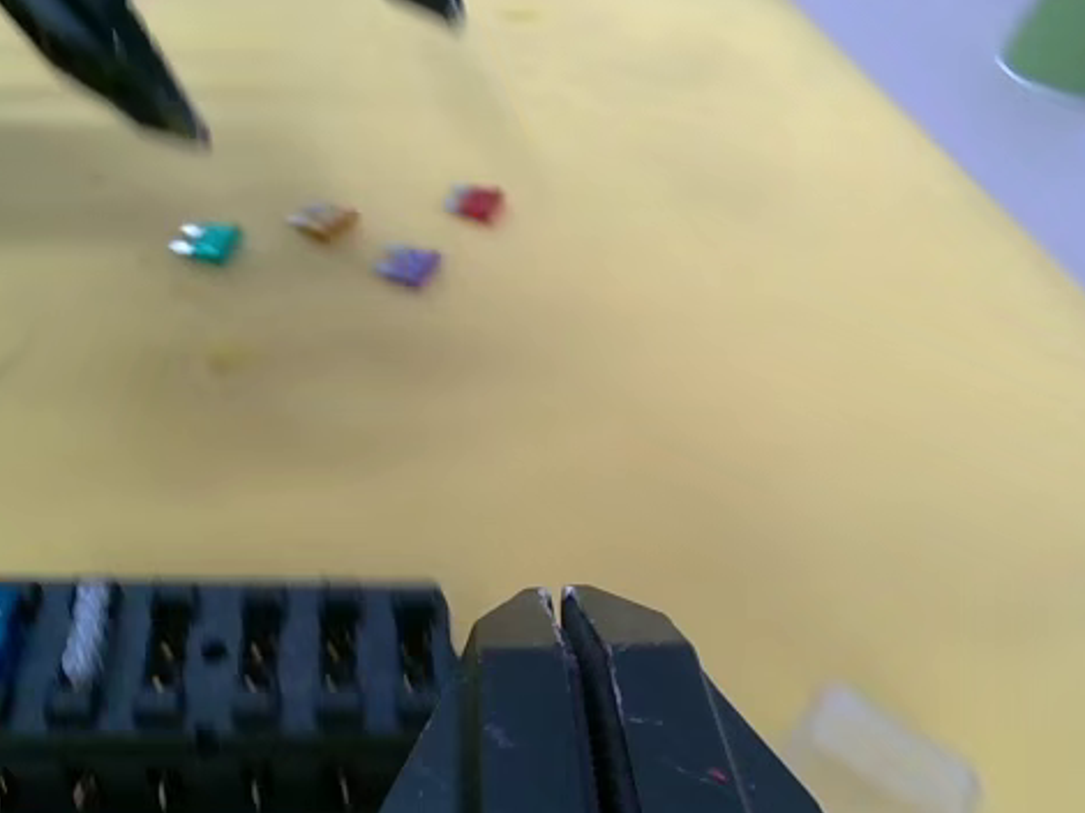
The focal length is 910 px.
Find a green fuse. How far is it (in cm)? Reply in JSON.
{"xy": [204, 243], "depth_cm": 29.1}
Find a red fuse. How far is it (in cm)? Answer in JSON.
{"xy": [481, 204], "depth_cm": 32.7}
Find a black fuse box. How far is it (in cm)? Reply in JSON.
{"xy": [238, 705], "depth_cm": 16.4}
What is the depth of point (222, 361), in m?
0.262
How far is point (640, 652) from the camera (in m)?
0.075
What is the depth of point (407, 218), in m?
0.319
